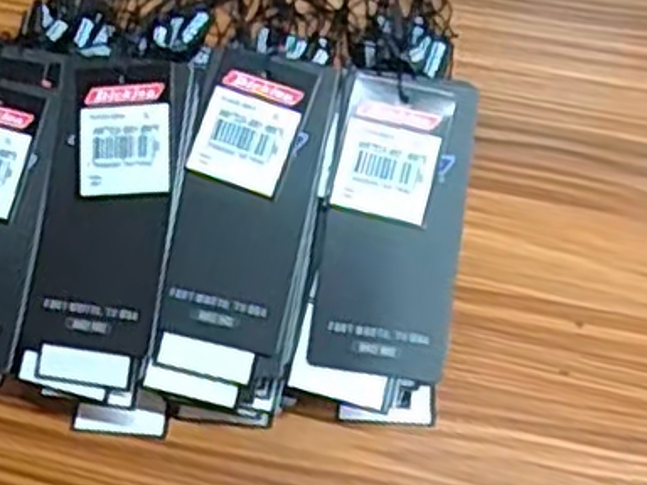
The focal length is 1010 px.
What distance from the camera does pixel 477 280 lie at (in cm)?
41.7

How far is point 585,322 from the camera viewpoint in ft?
1.336

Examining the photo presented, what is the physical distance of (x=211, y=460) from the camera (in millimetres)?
379

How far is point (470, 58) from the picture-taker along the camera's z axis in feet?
1.532

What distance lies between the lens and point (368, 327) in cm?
36.6

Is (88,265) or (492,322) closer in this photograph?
(88,265)

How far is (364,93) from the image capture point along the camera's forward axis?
37.3cm

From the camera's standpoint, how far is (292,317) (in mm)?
365

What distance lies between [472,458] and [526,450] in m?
0.020

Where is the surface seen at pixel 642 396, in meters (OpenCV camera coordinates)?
(0.120, 0.058, 0.391)

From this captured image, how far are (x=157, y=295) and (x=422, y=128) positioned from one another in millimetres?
114

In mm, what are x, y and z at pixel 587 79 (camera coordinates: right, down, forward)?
(118, -73, 464)

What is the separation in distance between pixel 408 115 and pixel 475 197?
0.076 metres

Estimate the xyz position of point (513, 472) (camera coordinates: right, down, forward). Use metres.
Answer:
(0.069, 0.084, 0.374)

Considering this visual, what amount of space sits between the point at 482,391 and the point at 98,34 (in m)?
0.233

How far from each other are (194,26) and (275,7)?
0.136 feet

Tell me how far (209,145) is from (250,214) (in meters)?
0.030

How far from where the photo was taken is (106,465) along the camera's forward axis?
0.376m

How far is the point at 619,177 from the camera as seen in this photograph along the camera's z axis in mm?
441
